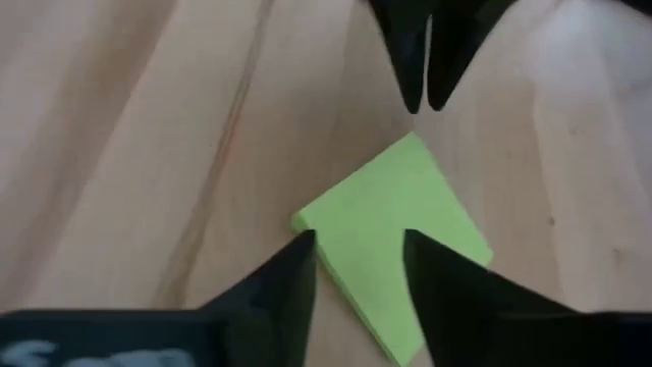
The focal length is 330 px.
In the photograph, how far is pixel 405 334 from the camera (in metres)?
0.137

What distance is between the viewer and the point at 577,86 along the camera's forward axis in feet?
0.858

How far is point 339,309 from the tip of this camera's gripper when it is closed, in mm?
46

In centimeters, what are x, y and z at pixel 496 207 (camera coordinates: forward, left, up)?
(18.7, -9.6, -1.3)

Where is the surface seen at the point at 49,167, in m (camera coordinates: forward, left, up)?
(0.126, 0.107, 0.007)

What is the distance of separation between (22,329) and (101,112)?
0.428 ft

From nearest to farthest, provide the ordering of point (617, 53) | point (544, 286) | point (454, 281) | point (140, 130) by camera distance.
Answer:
point (454, 281), point (140, 130), point (544, 286), point (617, 53)

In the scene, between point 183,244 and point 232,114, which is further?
point 232,114

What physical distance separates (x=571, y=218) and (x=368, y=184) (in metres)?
0.146

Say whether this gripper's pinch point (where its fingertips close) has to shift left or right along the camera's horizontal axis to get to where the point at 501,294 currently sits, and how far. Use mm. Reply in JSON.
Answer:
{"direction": "right", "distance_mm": 23}

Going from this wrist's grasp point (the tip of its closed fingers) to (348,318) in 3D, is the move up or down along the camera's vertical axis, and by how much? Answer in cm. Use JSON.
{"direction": "down", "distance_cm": 3.8}

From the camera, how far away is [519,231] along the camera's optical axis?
0.186 metres

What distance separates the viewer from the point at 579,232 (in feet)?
0.656

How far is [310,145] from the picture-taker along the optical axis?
0.165 meters

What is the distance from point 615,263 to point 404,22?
196 millimetres

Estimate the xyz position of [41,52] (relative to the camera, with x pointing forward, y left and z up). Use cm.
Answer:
(14.1, 12.4, 5.7)

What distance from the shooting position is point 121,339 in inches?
1.42

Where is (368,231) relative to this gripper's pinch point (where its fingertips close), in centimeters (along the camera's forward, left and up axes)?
(3.2, -0.7, -0.1)

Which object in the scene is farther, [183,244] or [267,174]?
[267,174]

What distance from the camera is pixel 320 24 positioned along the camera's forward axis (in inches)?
7.87

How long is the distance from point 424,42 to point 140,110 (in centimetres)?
12.9

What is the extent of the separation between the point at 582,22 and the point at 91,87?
15.47 inches

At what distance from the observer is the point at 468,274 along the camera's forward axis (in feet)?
0.238

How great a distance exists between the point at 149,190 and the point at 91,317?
0.110 meters

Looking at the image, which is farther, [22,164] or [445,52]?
[445,52]

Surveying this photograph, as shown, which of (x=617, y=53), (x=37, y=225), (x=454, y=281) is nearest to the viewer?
(x=454, y=281)

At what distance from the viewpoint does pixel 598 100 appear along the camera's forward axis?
26.4cm
